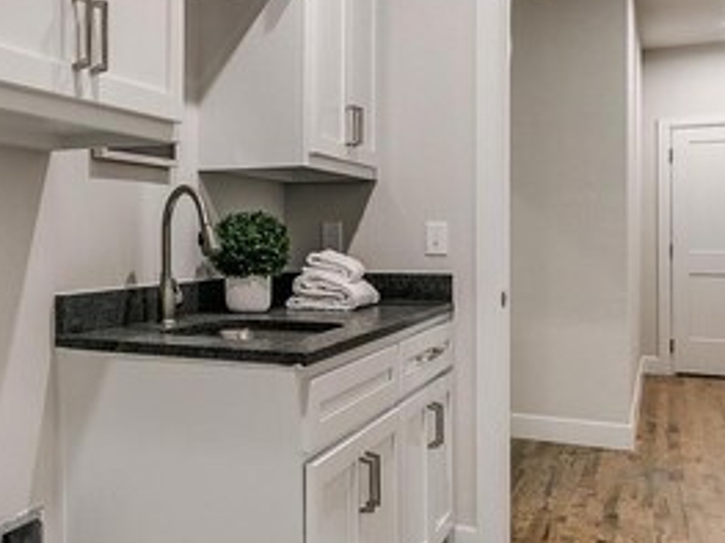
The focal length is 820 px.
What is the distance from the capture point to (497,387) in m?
3.01

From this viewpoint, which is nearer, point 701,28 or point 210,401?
point 210,401

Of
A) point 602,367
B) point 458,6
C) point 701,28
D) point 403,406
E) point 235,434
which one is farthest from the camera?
point 701,28

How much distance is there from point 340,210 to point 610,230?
2.19 m

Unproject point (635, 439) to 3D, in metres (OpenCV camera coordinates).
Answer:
(1.43, 0.90, 4.91)

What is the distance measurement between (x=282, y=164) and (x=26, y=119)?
1124mm

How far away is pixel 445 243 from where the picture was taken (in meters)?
3.02

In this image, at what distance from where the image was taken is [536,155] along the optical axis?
16.3 feet

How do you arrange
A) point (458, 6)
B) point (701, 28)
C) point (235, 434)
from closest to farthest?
point (235, 434) → point (458, 6) → point (701, 28)

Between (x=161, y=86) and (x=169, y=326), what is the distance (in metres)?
0.69

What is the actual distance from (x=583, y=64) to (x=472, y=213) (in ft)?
7.35

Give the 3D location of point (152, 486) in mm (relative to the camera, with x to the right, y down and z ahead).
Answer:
(-470, 475, 1780)

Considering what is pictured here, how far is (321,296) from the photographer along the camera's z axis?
2.64 metres

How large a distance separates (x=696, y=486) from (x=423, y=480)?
198 centimetres

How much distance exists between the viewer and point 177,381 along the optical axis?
5.73 feet

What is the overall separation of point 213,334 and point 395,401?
61 cm

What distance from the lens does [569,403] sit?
4840 mm

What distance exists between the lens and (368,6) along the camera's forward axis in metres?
2.92

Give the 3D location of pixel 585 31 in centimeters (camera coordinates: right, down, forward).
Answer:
(120, -135, 483)

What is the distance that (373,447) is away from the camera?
6.86 feet

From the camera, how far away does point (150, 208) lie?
7.33 feet

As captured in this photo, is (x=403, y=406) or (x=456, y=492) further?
(x=456, y=492)
